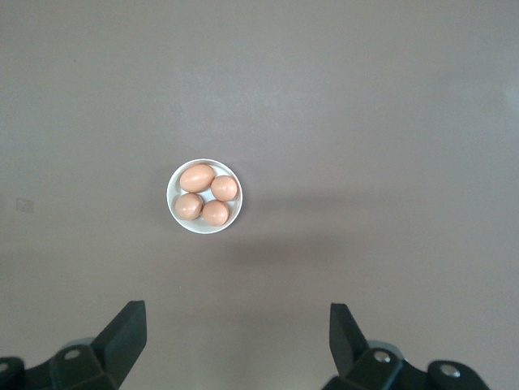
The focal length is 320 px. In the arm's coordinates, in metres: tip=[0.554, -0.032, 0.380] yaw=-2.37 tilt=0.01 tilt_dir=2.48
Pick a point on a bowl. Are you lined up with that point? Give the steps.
Bowl: pixel (197, 225)
Going straight down, the gripper lands at: (252, 202)
Gap right in the image ≈ -0.089 m
Gap up in the image ≈ -0.031 m
Image right, in the arm's axes = (cos(yaw), sin(yaw)) = (cos(-2.37), sin(-2.37)) = (-0.717, -0.697)
Image up, in the arm's axes = (-sin(yaw), cos(yaw)) = (0.697, -0.717)
Move = gap right × image right + gap up × image up = -0.089 × (-0.717, -0.697) + (-0.031) × (0.697, -0.717) = (0.042, 0.084) m
New position = tip + move = (0.554, -0.032) + (0.042, 0.084) = (0.596, 0.052) m
Length of the move = √(0.042² + 0.084²) = 0.094 m
Lined up (within 0.02 m)? 0.094 ≥ 0.02, so no
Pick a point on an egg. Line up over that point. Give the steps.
Egg: pixel (197, 178)
Going straight down, the gripper lands at: (252, 202)
Gap right in the image ≈ -0.085 m
Gap up in the image ≈ 0.045 m
Image right, in the arm's axes = (cos(yaw), sin(yaw)) = (cos(-2.37), sin(-2.37)) = (-0.717, -0.697)
Image up, in the arm's axes = (-sin(yaw), cos(yaw)) = (0.697, -0.717)
Move = gap right × image right + gap up × image up = -0.085 × (-0.717, -0.697) + 0.045 × (0.697, -0.717) = (0.092, 0.027) m
New position = tip + move = (0.554, -0.032) + (0.092, 0.027) = (0.646, -0.005) m
Length of the move = √(0.092² + 0.027²) = 0.096 m
Lined up to begin with (within 0.02 m)? 0.096 ≥ 0.02, so no
